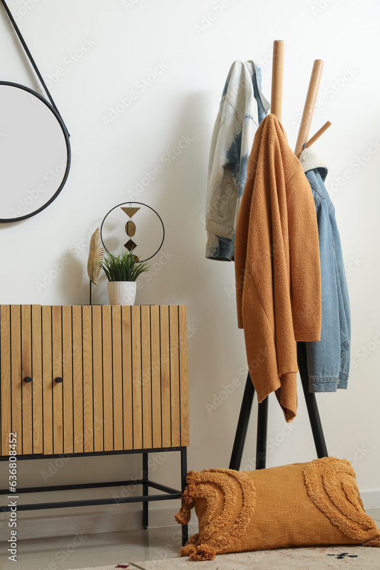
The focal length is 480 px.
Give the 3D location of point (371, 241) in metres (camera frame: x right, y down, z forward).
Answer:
(0.84, -0.20, 2.24)

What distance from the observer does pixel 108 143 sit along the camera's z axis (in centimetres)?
197

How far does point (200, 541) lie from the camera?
144 cm

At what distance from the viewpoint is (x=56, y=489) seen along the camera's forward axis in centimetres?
172

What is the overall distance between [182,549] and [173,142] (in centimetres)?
151

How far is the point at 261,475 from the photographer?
5.07 feet

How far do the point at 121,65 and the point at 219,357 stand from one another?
1.27 m

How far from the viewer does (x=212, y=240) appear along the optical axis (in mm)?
1868

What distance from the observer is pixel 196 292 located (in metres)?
2.01

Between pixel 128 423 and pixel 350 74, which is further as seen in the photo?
pixel 350 74

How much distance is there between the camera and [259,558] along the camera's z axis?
4.54ft

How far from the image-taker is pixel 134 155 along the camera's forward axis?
1.99 m

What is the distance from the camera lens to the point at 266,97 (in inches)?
83.5

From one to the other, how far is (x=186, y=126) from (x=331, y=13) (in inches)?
36.4

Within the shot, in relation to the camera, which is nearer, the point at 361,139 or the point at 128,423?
the point at 128,423

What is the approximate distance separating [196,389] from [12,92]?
4.46 ft

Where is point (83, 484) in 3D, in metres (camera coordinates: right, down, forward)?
(-0.39, 0.73, 1.78)

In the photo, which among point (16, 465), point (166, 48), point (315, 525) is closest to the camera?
point (315, 525)

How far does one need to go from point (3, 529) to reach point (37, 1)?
2.00m

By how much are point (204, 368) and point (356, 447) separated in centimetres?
78

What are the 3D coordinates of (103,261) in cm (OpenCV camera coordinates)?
(-34, -9, 189)

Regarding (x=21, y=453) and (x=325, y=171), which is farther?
(x=325, y=171)

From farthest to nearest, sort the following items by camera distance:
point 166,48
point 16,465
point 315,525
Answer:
point 166,48
point 16,465
point 315,525
